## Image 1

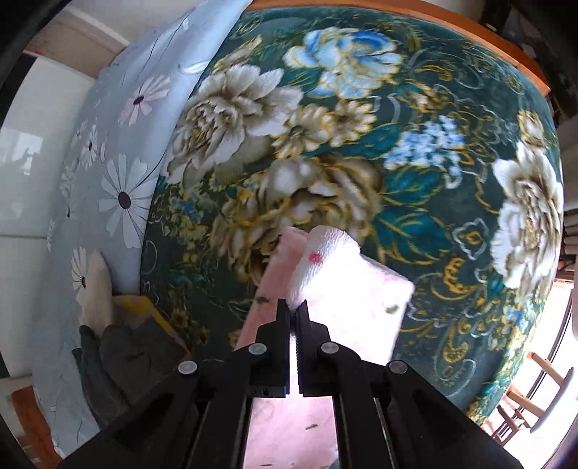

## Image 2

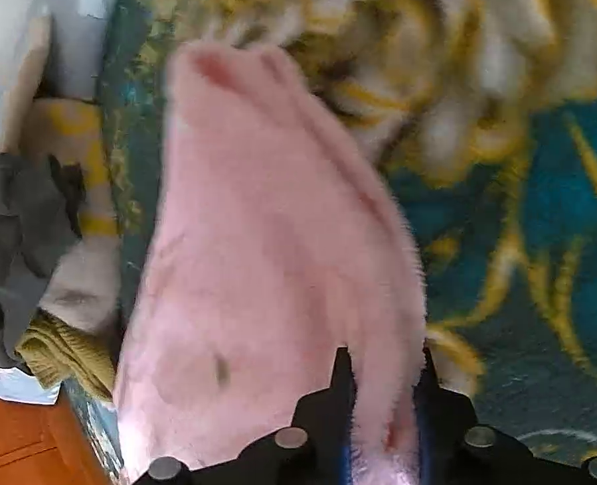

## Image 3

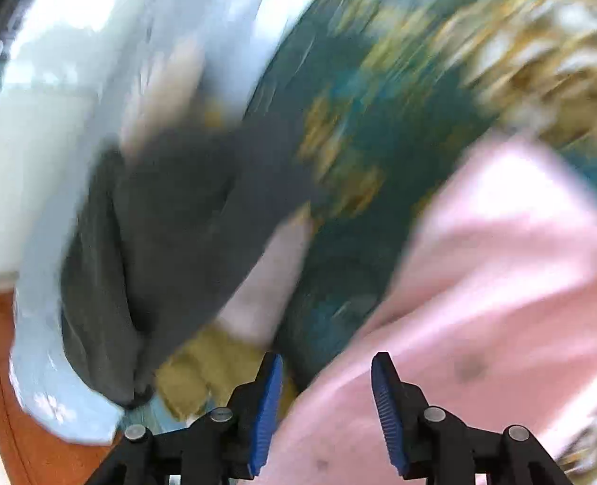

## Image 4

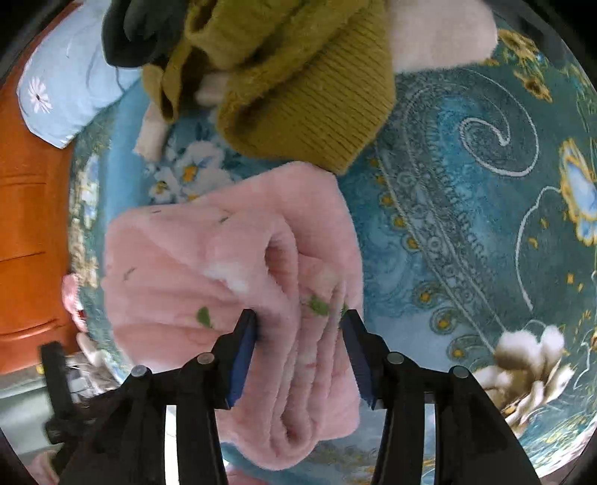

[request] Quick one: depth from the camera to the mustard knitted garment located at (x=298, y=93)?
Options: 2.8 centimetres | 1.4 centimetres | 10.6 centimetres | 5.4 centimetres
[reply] 10.6 centimetres
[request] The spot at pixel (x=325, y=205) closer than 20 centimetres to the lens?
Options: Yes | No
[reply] Yes
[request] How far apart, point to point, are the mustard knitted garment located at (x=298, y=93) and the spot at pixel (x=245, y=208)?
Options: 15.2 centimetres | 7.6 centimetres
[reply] 7.6 centimetres
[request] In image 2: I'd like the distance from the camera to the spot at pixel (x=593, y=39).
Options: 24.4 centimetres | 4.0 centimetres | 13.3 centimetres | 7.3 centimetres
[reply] 7.3 centimetres
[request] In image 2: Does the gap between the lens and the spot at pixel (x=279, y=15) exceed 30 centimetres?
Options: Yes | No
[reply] No
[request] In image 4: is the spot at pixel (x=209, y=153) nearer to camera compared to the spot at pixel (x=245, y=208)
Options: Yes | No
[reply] No
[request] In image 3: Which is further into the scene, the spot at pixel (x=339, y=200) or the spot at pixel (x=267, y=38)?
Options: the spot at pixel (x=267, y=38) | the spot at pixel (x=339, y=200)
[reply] the spot at pixel (x=267, y=38)
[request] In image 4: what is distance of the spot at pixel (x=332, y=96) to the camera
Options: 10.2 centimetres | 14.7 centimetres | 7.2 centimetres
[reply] 10.2 centimetres
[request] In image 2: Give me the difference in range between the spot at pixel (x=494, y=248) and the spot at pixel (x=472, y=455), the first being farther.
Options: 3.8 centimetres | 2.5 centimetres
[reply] 3.8 centimetres
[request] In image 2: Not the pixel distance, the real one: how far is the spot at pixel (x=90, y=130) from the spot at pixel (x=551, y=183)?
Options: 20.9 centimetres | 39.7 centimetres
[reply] 39.7 centimetres
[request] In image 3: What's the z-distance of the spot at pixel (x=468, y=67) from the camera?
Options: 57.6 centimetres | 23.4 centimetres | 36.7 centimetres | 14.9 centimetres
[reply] 14.9 centimetres
